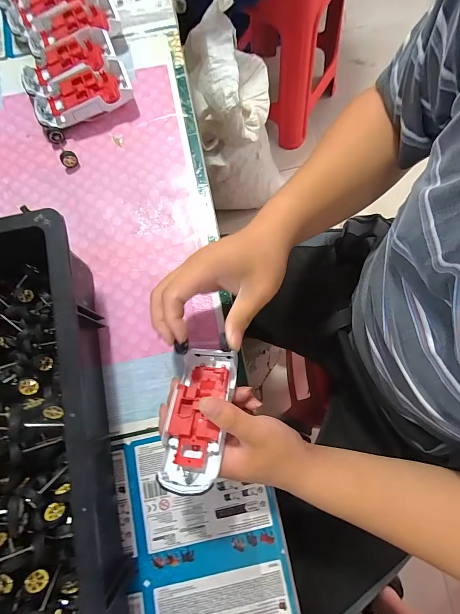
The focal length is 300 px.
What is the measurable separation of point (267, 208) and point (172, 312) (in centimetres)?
14.0

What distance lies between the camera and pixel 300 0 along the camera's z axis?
84.6cm

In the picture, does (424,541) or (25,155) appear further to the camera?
(25,155)

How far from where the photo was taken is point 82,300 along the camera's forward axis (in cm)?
35.1

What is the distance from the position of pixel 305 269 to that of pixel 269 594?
39.4cm

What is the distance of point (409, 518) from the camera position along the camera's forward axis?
0.26m

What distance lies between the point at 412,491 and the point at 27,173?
0.59 metres

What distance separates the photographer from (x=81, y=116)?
42.6 centimetres

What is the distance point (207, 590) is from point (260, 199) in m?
1.05

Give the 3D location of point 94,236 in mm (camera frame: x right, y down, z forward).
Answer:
(-169, -88, 403)

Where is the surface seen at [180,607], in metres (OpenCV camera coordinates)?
(-0.049, 0.306, 0.292)

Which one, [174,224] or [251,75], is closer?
[174,224]

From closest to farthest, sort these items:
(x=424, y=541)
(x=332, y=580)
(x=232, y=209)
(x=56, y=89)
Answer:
(x=424, y=541)
(x=332, y=580)
(x=56, y=89)
(x=232, y=209)

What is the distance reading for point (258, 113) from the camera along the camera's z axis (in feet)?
2.73

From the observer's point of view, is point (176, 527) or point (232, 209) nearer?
point (176, 527)

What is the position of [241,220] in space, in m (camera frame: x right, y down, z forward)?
(0.052, -0.321, 1.156)

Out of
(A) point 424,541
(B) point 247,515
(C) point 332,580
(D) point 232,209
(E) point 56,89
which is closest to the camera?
(A) point 424,541

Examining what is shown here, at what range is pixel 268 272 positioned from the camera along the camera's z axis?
27.6 cm

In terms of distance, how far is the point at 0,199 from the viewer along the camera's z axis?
42.6cm

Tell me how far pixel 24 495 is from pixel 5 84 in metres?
0.53

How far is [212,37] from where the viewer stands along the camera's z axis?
2.488ft

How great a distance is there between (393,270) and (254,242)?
152 millimetres

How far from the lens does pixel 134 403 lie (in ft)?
1.15
